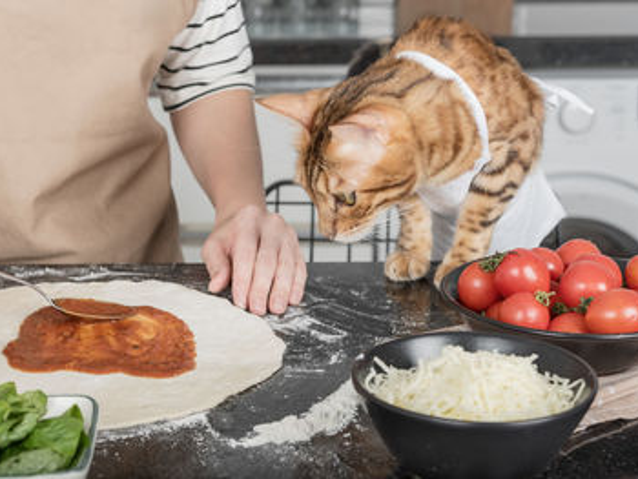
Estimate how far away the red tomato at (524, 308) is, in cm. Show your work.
Opposite edges: (497, 311), (549, 310)
Physical span ≈ 5.4 cm
Span in the image = √((549 - 497)² + (311 - 310)²) = 52 px
Focal length ≈ 950 px
Distance from the camera = focal length · physical span / span in the image = 950 · 5.4 / 52 = 98.7 cm
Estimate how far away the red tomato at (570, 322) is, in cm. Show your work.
Opposite edges: (548, 328), (586, 328)
Physical span ≈ 4.0 cm
Span in the image = 586 - 548 = 38 px
Distance from the camera = focal length · physical span / span in the image = 950 · 4.0 / 38 = 100.0 cm
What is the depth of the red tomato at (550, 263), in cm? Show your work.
Opposite edges: (533, 247), (557, 280)
Physical span ≈ 4.7 cm
Span in the image = √((557 - 533)² + (280 - 247)²) = 41 px
Distance from the camera = focal length · physical span / span in the image = 950 · 4.7 / 41 = 108.9 cm
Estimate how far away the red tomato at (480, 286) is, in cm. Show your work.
Opposite edges: (480, 261), (480, 312)
Physical span ≈ 5.8 cm
Span in the image = 312 - 261 = 51 px
Distance from the camera = focal length · physical span / span in the image = 950 · 5.8 / 51 = 108.0 cm
